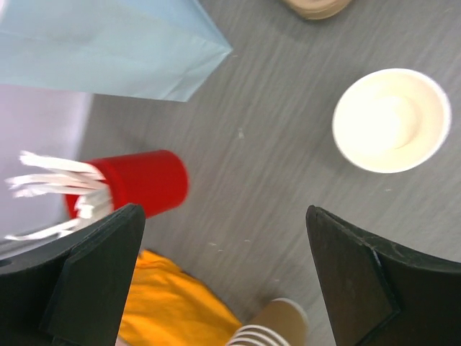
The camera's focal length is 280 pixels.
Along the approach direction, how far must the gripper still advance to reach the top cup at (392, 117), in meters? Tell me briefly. The approach depth from the fingertips to the top cup at (392, 117) is about 0.165 m.
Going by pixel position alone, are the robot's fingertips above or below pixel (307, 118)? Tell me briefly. In the 2D image, the robot's fingertips are below pixel (307, 118).
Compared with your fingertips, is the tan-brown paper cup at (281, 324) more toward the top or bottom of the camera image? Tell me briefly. The tan-brown paper cup at (281, 324) is nearer the bottom of the camera image than the fingertips.
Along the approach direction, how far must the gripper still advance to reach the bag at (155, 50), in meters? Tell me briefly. The approach depth from the fingertips to the bag at (155, 50) is about 0.221 m.
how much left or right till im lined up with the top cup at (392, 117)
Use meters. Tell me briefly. Laterally, the top cup at (392, 117) lies away from the gripper tips by 0.185 m right.
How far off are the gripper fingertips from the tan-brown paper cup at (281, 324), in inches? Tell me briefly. The separation between the fingertips and the tan-brown paper cup at (281, 324) measures 10.8 in.
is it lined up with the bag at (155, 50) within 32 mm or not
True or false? False.
